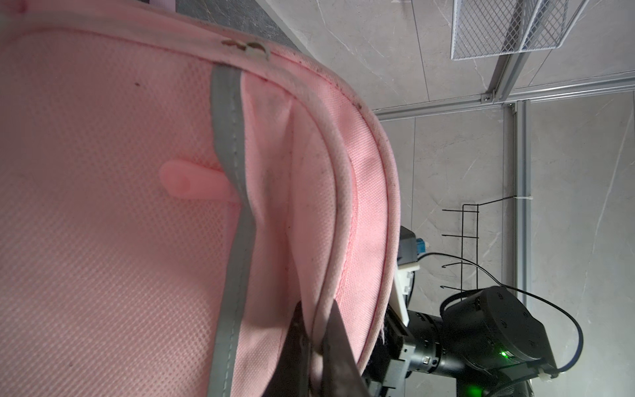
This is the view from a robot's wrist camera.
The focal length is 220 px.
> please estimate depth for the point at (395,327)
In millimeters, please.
Approximately 223 mm.
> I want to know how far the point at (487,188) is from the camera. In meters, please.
Roughly 0.683 m.
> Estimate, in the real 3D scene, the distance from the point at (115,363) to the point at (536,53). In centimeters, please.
Roughly 77.9 cm in a straight line.
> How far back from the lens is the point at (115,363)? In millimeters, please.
I'd estimate 79 mm.
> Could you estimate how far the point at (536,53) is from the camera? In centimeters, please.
Close to 49.4 cm.
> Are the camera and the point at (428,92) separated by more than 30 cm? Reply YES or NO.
YES
